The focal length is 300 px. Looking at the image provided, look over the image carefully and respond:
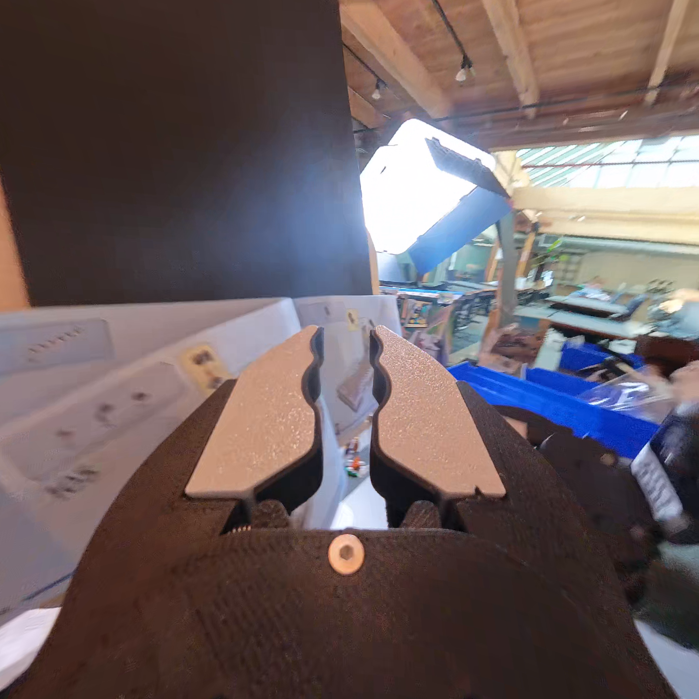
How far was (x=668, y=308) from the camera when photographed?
4.884m

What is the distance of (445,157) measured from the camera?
423 millimetres

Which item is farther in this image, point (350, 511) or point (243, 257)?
point (350, 511)

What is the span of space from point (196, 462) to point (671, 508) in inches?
8.78

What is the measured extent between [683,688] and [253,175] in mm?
573

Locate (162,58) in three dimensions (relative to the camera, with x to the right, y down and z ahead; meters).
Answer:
(-0.108, -0.168, 0.172)

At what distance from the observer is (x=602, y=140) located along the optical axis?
3954mm

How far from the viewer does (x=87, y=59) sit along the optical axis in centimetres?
14.5

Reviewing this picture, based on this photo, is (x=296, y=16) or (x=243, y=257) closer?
(x=243, y=257)

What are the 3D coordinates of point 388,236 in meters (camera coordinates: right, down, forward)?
(0.085, -0.246, 0.649)

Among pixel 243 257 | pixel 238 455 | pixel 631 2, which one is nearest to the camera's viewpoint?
pixel 238 455

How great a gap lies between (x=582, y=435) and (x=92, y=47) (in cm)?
83.4

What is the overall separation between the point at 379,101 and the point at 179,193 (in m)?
5.666

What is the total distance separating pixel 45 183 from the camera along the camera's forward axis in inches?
5.20

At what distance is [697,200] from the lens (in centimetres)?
466.1

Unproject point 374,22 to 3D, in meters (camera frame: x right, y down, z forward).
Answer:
(0.254, -3.344, 3.059)

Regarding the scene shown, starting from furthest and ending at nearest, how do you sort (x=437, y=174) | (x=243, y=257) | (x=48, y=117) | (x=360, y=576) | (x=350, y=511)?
(x=437, y=174) > (x=350, y=511) > (x=243, y=257) > (x=48, y=117) > (x=360, y=576)

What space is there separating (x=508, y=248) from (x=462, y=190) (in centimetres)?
66.1

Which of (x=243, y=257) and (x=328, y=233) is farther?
(x=328, y=233)

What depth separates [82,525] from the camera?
0.134m

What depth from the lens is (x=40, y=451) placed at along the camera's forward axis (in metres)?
0.122

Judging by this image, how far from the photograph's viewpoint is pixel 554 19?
2855 millimetres

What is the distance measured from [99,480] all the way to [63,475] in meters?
0.015
